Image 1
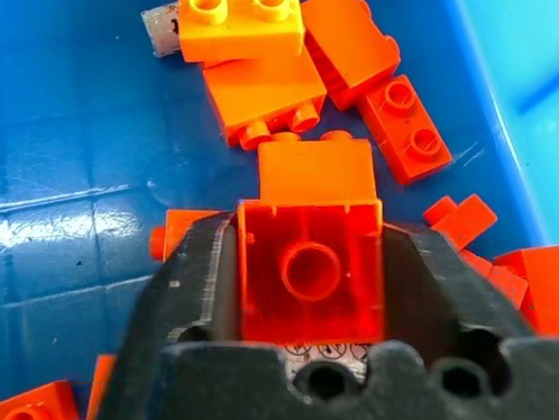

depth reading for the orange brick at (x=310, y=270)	10 cm
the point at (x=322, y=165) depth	11 cm
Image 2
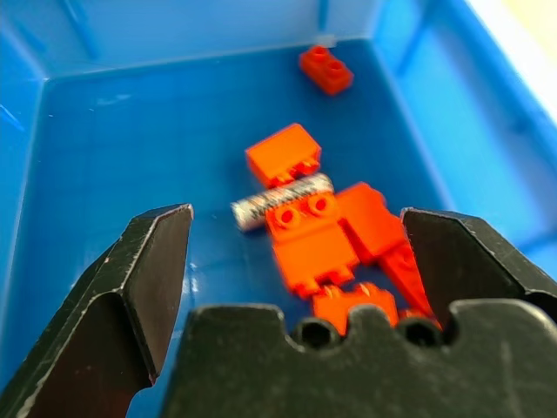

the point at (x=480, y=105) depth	14 cm
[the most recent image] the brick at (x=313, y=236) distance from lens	14 cm
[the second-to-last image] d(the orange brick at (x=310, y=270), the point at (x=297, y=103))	5 cm
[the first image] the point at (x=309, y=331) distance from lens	10 cm
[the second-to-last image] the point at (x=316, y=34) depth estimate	13 cm
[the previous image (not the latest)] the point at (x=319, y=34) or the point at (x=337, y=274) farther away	the point at (x=319, y=34)
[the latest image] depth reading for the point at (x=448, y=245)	8 cm
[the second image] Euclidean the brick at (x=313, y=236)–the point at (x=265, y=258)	3 cm
